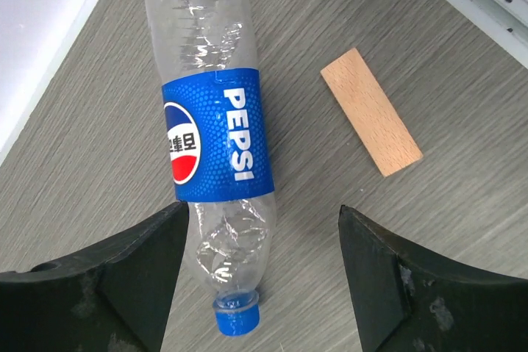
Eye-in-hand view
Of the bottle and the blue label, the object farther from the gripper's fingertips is the bottle.
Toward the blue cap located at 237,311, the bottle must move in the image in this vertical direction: down.
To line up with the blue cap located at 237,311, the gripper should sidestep left.
